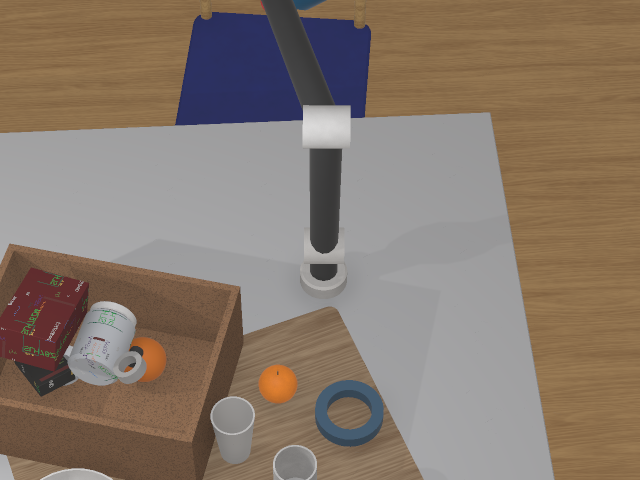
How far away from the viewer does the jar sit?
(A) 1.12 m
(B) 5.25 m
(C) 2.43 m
(C) 2.43 m
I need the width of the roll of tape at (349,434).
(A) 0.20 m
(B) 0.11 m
(B) 0.11 m
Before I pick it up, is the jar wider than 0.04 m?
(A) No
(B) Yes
(B) Yes
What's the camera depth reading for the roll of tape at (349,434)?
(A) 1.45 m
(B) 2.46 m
(B) 2.46 m
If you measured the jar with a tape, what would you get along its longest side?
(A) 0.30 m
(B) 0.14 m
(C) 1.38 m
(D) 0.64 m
(B) 0.14 m
